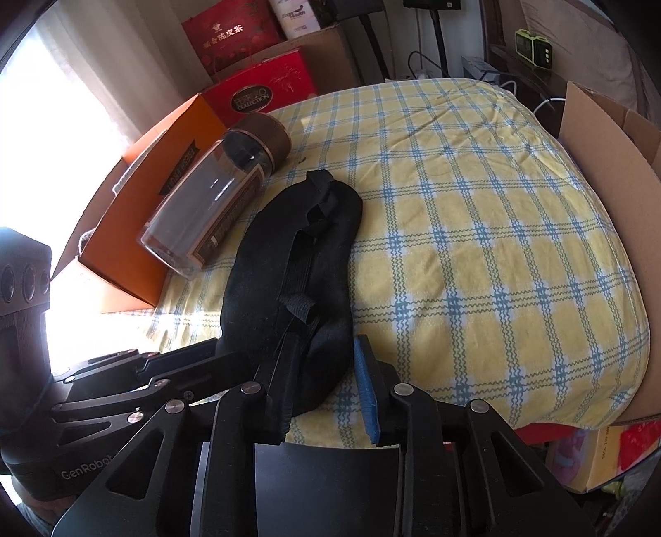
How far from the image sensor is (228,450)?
0.049 metres

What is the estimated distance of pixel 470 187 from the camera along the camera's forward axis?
15.5cm

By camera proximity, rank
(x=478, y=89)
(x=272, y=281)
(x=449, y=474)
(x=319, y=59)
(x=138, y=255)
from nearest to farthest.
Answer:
(x=449, y=474) → (x=272, y=281) → (x=138, y=255) → (x=478, y=89) → (x=319, y=59)

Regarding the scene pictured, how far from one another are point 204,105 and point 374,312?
0.347 metres

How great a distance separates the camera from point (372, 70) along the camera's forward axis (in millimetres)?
666

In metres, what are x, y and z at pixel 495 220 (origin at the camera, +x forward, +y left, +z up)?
(0.136, -0.111, 0.035)

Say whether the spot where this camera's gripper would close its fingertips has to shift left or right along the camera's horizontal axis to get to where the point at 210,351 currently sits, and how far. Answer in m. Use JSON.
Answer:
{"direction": "left", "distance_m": 0.070}

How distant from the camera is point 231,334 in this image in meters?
0.142

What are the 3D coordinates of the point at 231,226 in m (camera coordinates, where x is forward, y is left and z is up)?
(0.208, 0.081, 0.042)

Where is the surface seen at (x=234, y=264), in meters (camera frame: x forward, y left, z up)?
(0.178, 0.066, 0.007)

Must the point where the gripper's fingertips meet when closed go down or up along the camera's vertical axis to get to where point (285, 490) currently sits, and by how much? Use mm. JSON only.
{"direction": "down", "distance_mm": 102}

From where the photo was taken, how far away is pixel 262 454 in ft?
0.440

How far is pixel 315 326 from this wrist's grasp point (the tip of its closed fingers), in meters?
0.011

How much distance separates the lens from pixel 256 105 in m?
0.520

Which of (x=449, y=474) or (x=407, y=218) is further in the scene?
(x=407, y=218)

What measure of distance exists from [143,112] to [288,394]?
21.63 inches

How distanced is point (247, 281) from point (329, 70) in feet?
2.086

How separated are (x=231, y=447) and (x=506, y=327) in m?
0.130

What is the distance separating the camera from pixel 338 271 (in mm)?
150

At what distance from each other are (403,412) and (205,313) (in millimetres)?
153

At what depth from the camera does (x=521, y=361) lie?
92 millimetres

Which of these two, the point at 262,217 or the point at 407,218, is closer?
the point at 407,218

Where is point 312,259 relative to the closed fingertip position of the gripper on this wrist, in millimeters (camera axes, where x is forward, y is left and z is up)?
(25, 8, 45)

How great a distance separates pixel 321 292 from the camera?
14.3 centimetres

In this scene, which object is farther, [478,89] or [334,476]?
[478,89]

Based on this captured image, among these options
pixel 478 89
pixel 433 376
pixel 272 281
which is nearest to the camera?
pixel 433 376

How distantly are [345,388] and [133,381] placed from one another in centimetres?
12.2
